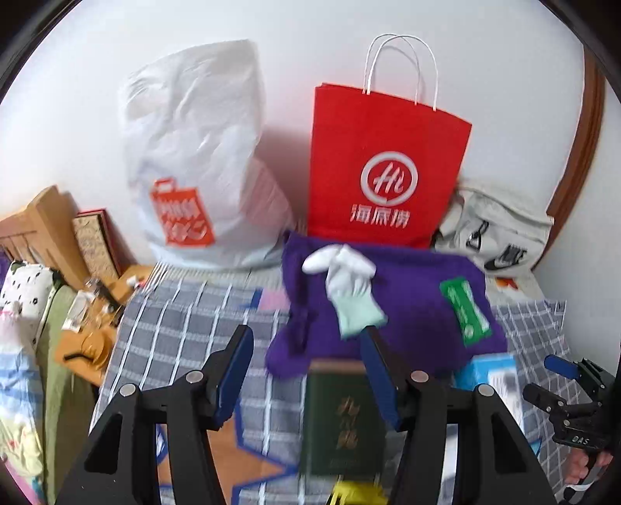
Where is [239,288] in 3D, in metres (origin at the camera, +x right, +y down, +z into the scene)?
(-0.102, 0.028, 0.353)

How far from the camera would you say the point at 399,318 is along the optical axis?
333 millimetres

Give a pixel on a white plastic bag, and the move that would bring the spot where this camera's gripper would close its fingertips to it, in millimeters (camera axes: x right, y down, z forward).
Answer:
[194, 155], offset (-117, -154, 79)

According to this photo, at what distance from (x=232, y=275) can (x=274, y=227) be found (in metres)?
0.104

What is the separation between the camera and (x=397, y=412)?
0.063 m

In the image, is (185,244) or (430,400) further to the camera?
(185,244)

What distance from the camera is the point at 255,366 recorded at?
27.6 centimetres

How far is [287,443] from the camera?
8.40 inches

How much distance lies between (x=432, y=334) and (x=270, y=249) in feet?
0.918

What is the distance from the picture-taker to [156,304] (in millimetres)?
309

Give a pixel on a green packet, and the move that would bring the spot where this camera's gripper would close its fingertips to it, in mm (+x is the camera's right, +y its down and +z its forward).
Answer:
[466,311], offset (270, 35, 204)

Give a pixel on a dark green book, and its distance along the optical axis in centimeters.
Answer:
(342,420), 18.7 centimeters

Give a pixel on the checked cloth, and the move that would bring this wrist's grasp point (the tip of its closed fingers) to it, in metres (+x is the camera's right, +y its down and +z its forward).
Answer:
(175, 323), offset (-0.188, 0.041, 0.169)

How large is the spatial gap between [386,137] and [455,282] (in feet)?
0.912

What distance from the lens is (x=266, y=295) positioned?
13.80 inches

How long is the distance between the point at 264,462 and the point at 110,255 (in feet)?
2.178

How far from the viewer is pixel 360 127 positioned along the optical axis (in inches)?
10.20

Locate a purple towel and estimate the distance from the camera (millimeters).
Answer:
(408, 303), 353 millimeters

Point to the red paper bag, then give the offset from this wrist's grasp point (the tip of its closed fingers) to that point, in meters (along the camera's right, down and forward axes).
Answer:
[384,171], offset (0.109, -0.172, 0.170)

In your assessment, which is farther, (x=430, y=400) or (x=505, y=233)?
(x=505, y=233)

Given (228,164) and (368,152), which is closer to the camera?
(228,164)

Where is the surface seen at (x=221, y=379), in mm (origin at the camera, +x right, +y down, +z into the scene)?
(-31, 40, 76)

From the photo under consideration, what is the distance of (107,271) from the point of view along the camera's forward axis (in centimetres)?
53.4
